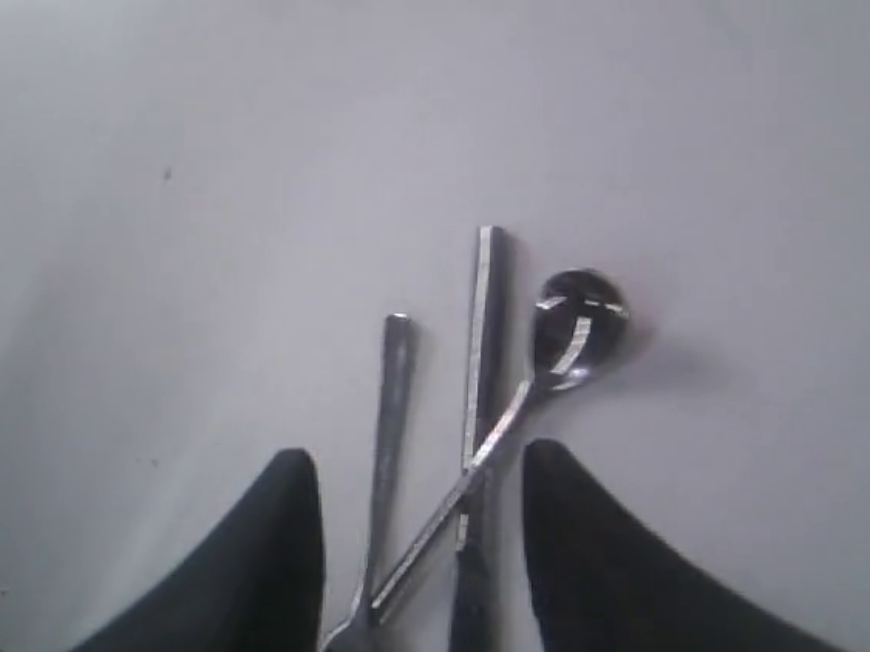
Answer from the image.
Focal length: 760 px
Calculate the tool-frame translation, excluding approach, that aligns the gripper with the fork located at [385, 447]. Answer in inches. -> 0.2 inches to the left, then 2.6 inches down
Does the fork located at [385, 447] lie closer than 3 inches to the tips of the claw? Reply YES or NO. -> NO
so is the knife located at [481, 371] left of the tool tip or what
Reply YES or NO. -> NO
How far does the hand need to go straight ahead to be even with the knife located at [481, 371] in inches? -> 6.1 inches
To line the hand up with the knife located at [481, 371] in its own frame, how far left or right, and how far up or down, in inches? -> 1.2 inches to the right, then 1.4 inches down
